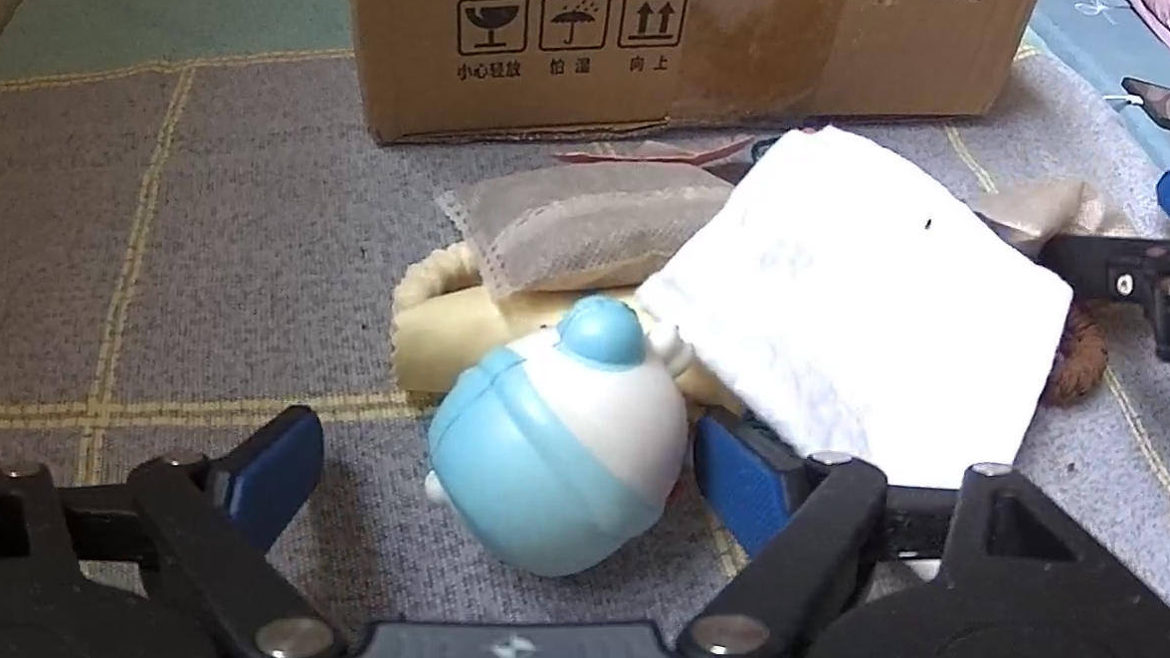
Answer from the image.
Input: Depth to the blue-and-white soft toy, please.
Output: ~11.7 centimeters
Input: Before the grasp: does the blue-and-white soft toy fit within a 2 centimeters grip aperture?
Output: no
